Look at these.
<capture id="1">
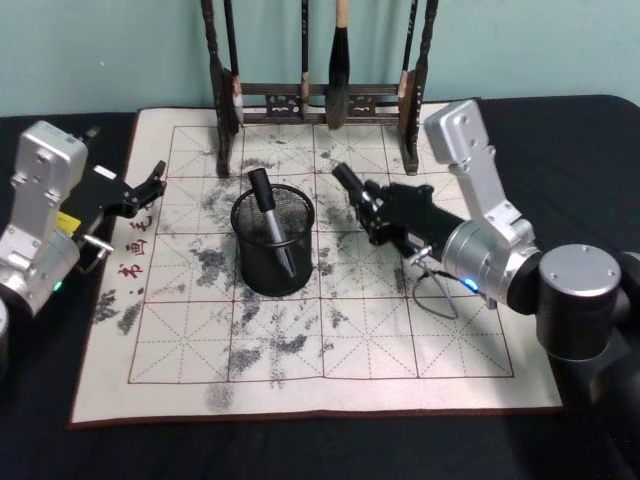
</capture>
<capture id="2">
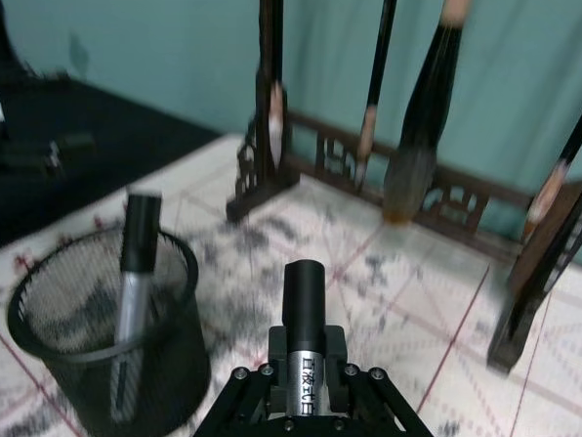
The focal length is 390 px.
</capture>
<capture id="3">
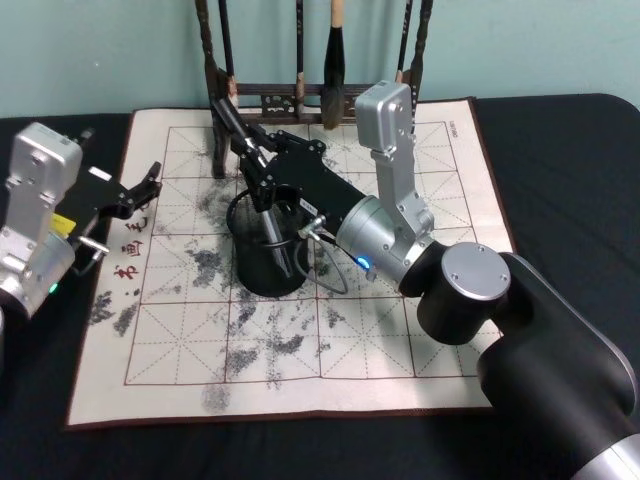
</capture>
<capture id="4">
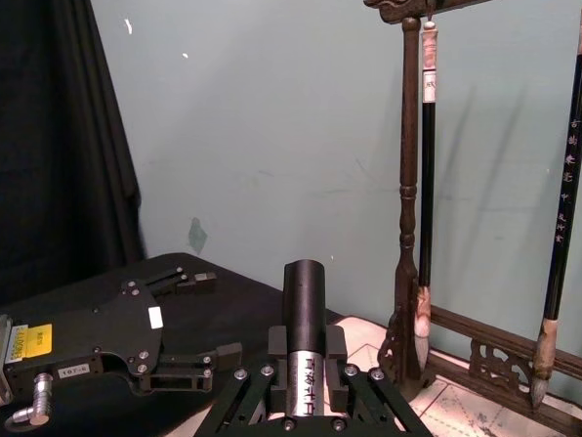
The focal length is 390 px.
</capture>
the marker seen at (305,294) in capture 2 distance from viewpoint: 16.6 cm
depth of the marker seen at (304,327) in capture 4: 16.1 cm
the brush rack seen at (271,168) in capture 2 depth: 37.7 cm
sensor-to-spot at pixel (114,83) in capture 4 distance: 80.7 cm
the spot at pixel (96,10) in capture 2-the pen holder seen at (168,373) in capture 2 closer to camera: the pen holder seen at (168,373) in capture 2
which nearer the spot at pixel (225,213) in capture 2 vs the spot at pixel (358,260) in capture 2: the spot at pixel (358,260) in capture 2
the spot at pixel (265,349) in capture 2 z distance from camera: 27.0 cm
